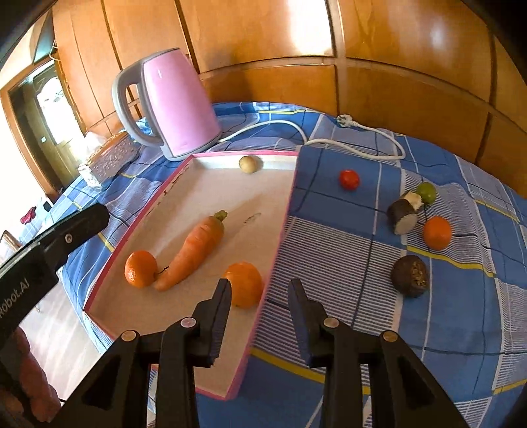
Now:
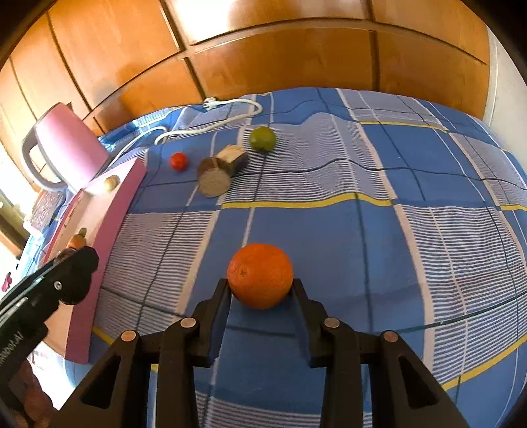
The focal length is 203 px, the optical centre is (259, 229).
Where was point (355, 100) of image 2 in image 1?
[468, 174]
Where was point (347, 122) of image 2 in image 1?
[470, 199]
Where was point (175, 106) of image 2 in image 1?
[306, 107]
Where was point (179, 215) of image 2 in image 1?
[369, 242]
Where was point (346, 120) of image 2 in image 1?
[468, 195]
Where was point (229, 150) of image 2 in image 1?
[412, 197]
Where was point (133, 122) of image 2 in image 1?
[253, 105]
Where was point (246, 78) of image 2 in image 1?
[386, 112]
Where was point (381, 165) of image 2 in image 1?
[489, 245]
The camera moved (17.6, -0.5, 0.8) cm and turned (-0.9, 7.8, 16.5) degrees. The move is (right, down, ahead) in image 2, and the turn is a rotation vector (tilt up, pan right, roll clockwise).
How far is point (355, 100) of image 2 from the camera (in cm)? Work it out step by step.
Same point in image 1: (468, 174)
Lens distortion: too large to triangulate
Depth ~ 27.0 cm
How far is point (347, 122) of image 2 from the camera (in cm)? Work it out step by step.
Same point in image 1: (470, 199)
Lens distortion: too large to triangulate
Depth ~ 23.1 cm
